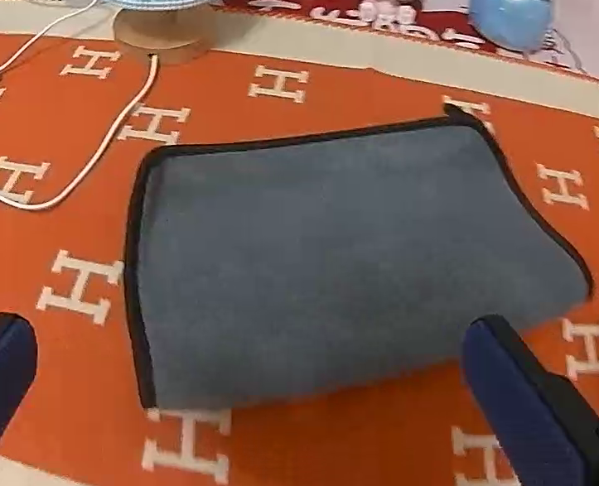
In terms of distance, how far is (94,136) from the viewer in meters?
0.369

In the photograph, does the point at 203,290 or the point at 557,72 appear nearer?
the point at 203,290

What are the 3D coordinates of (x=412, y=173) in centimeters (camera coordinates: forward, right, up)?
(36.8, 8.4, 5.0)

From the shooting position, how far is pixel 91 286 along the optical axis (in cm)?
30.0

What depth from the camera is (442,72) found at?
1.532 feet

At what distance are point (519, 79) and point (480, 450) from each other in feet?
1.237

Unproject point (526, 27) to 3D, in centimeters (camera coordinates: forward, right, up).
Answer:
(48.3, 25.5, 22.4)

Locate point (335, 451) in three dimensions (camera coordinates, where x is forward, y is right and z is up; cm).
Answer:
(26.6, 2.2, -11.6)

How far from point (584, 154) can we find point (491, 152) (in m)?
0.126

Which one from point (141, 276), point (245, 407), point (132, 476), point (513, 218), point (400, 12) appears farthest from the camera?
point (400, 12)

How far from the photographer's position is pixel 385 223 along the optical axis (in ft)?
1.122

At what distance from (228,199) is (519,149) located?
0.261m

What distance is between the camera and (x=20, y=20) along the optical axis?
17.55 inches

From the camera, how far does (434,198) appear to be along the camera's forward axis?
1.173 ft

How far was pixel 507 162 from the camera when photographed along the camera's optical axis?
39.3cm

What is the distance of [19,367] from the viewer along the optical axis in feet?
0.325

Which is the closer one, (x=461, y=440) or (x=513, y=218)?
(x=461, y=440)

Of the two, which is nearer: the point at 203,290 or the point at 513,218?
the point at 203,290

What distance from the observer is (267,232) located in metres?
0.328

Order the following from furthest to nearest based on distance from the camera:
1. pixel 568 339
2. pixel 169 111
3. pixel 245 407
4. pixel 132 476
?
pixel 169 111
pixel 568 339
pixel 245 407
pixel 132 476

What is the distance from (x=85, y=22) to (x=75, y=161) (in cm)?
19.6

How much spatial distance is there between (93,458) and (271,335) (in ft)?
0.396

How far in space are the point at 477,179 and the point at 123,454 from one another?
0.305 meters
